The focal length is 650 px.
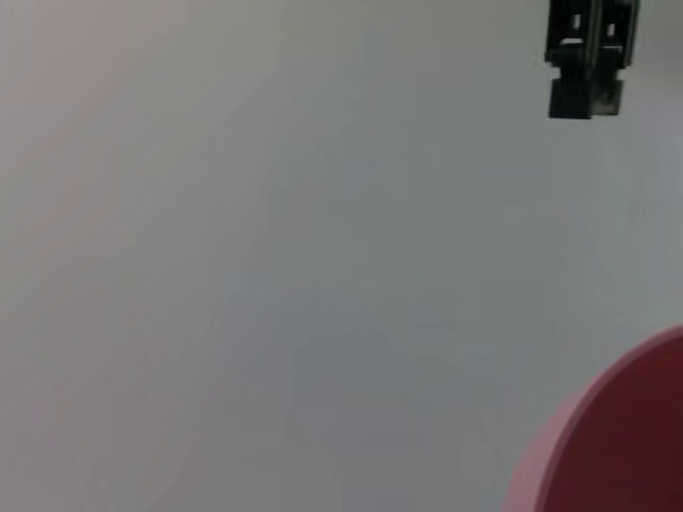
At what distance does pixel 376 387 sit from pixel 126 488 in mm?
151

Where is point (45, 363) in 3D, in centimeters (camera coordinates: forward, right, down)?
(36.5, -16.1, 5.8)

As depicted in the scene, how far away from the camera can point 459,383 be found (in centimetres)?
40.7

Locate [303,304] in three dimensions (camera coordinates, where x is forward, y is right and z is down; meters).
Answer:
(0.409, -0.019, 0.029)

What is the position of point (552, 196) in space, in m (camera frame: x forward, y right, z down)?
(0.483, 0.161, -0.046)

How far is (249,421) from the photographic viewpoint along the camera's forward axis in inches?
14.83

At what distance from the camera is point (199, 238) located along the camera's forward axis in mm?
406

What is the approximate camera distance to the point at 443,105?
482mm

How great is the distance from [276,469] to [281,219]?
0.156 meters

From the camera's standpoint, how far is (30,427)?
0.357m

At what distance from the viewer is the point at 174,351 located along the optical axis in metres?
0.385

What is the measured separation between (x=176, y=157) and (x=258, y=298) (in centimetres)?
10.6

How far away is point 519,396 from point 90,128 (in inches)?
12.50

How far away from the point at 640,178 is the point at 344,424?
12.04 inches

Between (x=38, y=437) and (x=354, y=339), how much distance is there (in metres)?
0.186

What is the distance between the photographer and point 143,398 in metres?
0.373

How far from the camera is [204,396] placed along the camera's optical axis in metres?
0.380

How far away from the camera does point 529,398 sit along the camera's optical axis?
0.413 metres
